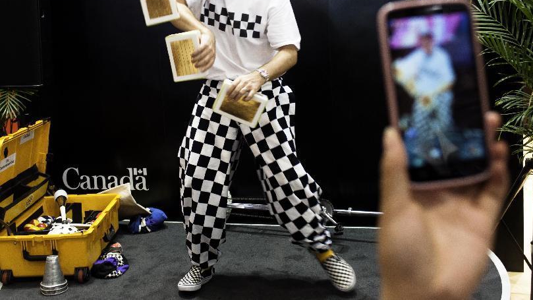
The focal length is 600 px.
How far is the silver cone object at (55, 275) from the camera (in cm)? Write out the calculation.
Endpoints: (53, 254), (53, 295)
Physical size ≈ 20.2 cm
Size in the image = 295 − 254 = 41 px
Depth = focal length × physical size ÷ size in the image = 600 × 20.2 ÷ 41 = 295.6 cm
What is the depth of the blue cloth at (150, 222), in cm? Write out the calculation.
Endpoints: (130, 233), (163, 211)
Physical size ≈ 24.9 cm
Size in the image = √((163 − 130)² + (233 − 211)²) = 40 px
Depth = focal length × physical size ÷ size in the image = 600 × 24.9 ÷ 40 = 373.5 cm
